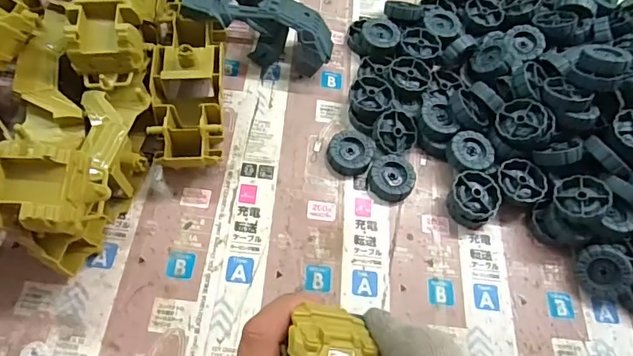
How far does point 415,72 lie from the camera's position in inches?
17.86

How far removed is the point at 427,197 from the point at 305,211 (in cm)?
10.6

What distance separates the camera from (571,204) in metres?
0.39

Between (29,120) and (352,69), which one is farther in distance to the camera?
(352,69)

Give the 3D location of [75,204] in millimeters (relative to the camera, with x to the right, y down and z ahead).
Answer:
(-153, 16, 308)

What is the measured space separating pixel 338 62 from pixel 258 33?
85mm

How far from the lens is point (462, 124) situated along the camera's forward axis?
0.43 meters

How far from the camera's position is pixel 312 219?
39.9 cm

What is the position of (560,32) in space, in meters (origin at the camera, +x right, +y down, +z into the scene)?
(0.234, -0.140, 0.465)

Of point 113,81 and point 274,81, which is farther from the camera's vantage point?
point 274,81

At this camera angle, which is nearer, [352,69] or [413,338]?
[413,338]

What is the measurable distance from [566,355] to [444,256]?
110 mm

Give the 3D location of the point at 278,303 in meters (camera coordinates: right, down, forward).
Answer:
(-0.022, 0.070, 0.279)

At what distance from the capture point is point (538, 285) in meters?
0.40

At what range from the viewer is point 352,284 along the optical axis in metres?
0.38

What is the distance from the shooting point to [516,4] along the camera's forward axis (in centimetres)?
50.3

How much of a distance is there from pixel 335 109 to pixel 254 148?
0.09 m

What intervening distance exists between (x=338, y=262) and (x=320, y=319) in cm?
11.3

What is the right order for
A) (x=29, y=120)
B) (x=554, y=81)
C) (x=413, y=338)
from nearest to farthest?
(x=413, y=338)
(x=29, y=120)
(x=554, y=81)

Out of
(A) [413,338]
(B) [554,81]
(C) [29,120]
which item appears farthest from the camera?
(B) [554,81]

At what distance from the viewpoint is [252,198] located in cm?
40.1

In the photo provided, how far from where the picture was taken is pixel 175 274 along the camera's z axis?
368mm

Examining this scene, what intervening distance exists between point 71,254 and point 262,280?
0.14 metres
